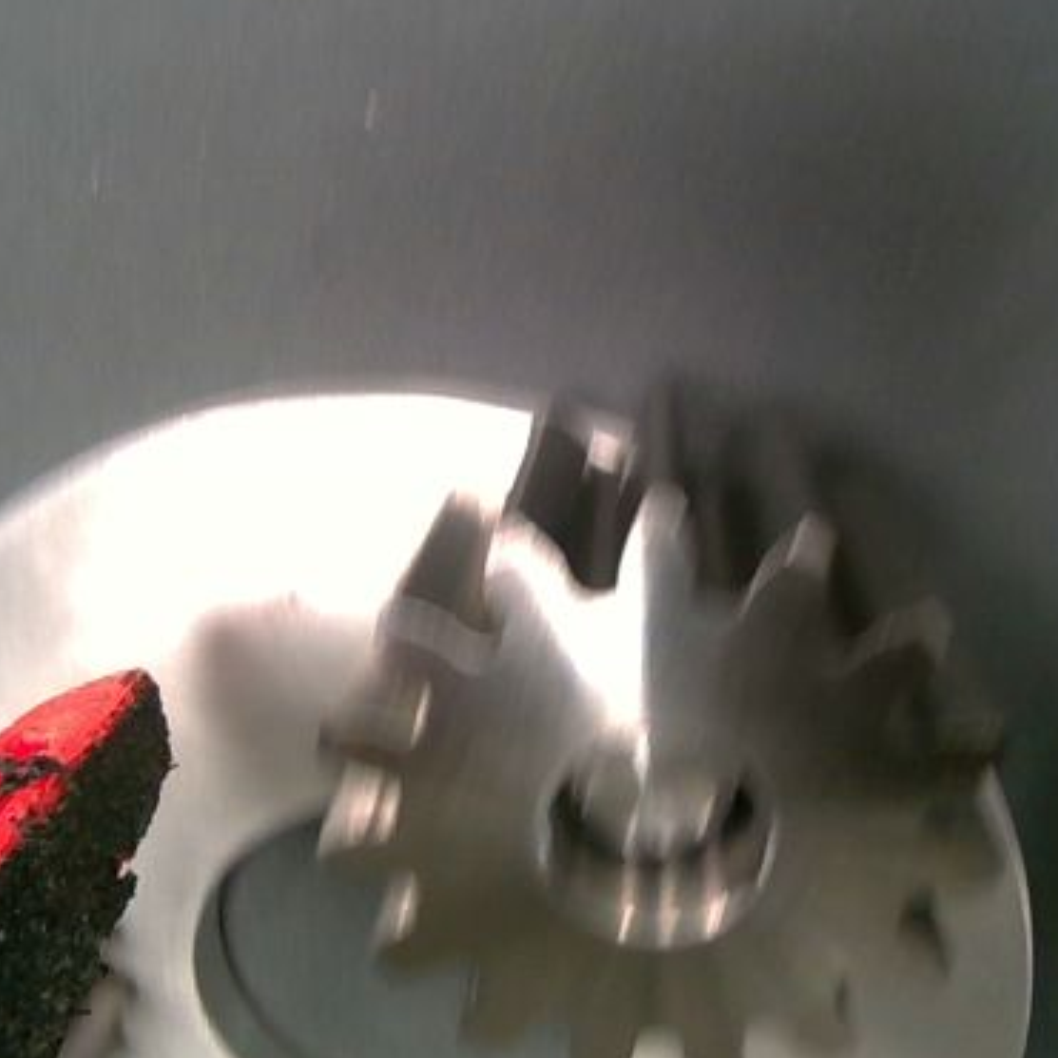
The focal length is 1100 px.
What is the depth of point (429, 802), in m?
0.08
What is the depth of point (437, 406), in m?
0.11
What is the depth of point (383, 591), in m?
0.11
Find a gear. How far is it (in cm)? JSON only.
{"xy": [640, 799], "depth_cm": 8.4}
